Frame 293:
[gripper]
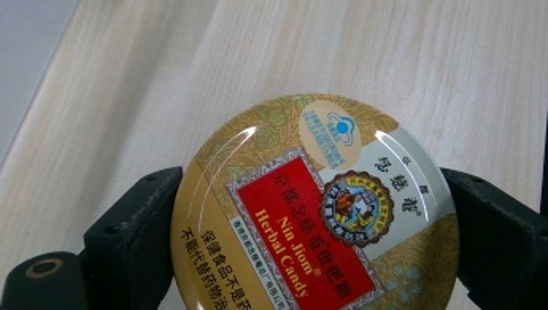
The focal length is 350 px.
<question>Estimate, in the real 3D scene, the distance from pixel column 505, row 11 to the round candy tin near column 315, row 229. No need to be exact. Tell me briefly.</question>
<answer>Best guess: 7 inches.</answer>
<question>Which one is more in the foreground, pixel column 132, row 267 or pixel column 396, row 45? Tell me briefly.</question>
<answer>Looks like pixel column 132, row 267.</answer>
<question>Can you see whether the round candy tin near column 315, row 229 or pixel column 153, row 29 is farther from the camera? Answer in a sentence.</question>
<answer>The more distant is pixel column 153, row 29.</answer>
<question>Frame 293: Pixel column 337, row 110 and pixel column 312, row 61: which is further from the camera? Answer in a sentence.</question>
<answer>It's pixel column 312, row 61.</answer>
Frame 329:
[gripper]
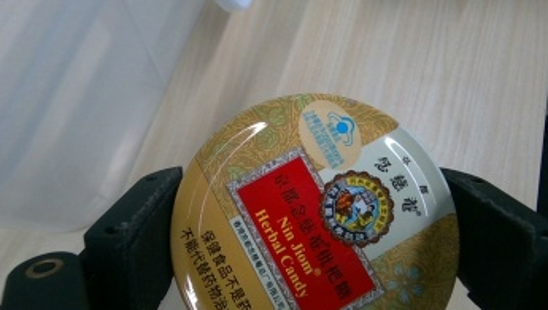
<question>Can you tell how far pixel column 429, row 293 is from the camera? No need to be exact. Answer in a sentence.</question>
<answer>It's 3 inches away.</answer>
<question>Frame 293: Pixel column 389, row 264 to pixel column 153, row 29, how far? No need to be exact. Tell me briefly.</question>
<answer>Estimated: 6 inches.</answer>
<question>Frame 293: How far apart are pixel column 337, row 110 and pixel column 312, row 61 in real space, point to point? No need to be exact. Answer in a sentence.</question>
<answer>I'd say 4 inches.</answer>
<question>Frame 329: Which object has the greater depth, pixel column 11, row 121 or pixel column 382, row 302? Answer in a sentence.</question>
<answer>Pixel column 11, row 121 is the more distant one.</answer>
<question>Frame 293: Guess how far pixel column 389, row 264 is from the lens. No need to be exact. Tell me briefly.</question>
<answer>Close to 3 inches.</answer>
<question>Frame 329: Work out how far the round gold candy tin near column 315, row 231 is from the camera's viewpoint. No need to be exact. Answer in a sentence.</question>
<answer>The round gold candy tin near column 315, row 231 sits about 3 inches away.</answer>
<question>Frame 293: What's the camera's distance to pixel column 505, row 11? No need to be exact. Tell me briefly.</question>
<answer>Close to 7 inches.</answer>
